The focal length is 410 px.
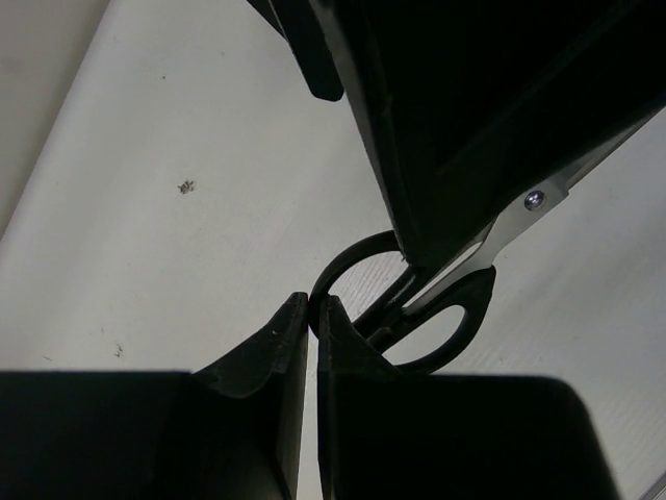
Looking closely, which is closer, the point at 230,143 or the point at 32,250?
the point at 230,143

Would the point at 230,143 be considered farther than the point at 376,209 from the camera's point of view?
Yes

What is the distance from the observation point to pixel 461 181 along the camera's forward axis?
0.261ft

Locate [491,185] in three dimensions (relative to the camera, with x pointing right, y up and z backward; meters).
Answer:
(0.033, 0.014, -0.083)

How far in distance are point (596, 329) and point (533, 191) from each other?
17.8 cm

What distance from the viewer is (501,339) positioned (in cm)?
28.1

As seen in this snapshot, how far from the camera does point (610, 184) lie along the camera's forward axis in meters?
0.259

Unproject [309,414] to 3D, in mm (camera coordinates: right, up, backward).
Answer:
(-16, -131, -336)

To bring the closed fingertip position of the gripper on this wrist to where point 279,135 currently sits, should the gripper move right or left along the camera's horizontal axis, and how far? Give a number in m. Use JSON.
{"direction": "left", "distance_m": 0.040}

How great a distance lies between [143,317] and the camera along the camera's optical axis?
43.6cm

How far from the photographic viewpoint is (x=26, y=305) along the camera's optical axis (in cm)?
53.3

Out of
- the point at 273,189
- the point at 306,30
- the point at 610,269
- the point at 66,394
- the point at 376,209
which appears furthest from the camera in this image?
the point at 273,189

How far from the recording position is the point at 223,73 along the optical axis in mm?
411

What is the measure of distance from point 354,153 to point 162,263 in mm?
235

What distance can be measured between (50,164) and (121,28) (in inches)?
7.79

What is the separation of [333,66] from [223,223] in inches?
10.48

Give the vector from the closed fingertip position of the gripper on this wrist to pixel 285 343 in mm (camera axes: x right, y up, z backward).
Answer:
(-5, -4, 51)

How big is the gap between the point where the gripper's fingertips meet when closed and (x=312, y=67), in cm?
8.8

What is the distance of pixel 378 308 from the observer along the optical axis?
145mm

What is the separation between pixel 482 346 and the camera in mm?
285

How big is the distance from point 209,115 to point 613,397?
0.413 meters

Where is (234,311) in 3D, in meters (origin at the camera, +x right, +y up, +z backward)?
(-0.089, -0.052, -0.382)

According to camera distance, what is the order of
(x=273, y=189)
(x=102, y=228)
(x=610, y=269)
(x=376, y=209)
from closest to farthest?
(x=610, y=269), (x=376, y=209), (x=273, y=189), (x=102, y=228)

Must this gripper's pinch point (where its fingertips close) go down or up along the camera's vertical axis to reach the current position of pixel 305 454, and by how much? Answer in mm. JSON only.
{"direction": "down", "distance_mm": 149}

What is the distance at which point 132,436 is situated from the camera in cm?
3.3

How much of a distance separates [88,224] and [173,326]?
18.5cm
